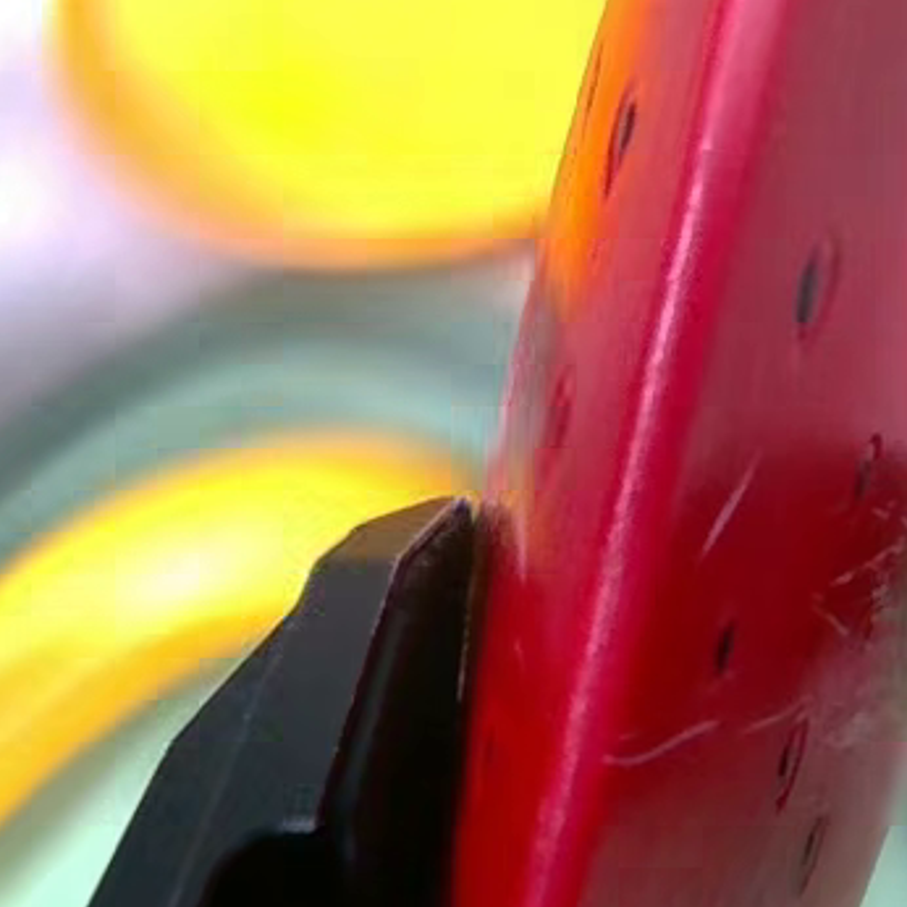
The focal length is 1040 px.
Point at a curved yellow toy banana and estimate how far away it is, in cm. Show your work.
Location: (155, 585)
Opposite edges: (0, 571), (115, 721)
Size in the image = √((115 - 0)² + (721 - 571)²) = 189 px
Actual size ≈ 3.6 cm
Distance = focal length · actual size / size in the image = 1040 · 3.6 / 189 = 19.8 cm
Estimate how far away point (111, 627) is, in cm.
18.7
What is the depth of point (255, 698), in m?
0.066
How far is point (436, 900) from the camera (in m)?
0.070
